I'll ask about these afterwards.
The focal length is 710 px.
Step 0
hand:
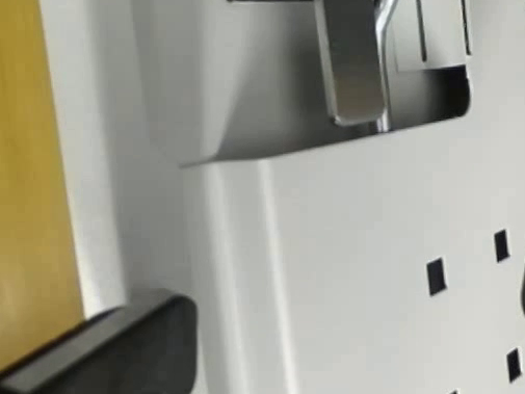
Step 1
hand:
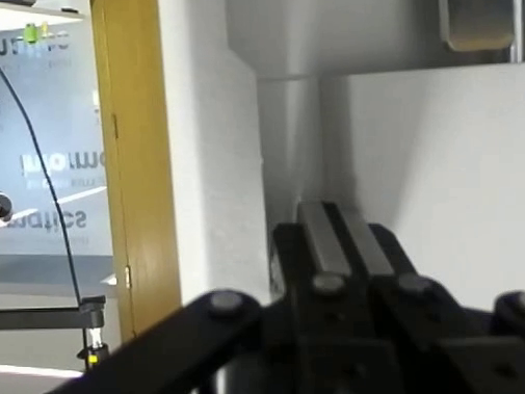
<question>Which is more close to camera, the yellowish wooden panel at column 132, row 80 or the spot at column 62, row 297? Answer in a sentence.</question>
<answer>Checking the yellowish wooden panel at column 132, row 80 against the spot at column 62, row 297, the one with less depth is the yellowish wooden panel at column 132, row 80.</answer>
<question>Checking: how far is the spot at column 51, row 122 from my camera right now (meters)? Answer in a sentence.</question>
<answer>Seen from the camera, the spot at column 51, row 122 lies at a depth of 3.56 m.</answer>
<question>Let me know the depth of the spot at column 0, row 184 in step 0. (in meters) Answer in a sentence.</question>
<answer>The spot at column 0, row 184 in step 0 is at a depth of 2.93 m.</answer>
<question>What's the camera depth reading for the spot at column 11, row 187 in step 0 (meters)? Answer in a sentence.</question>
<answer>The spot at column 11, row 187 in step 0 sits 2.93 m from the camera.</answer>
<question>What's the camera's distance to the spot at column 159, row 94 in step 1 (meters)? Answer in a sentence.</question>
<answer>Along the camera's viewing axis, the spot at column 159, row 94 in step 1 is 3.11 m out.</answer>
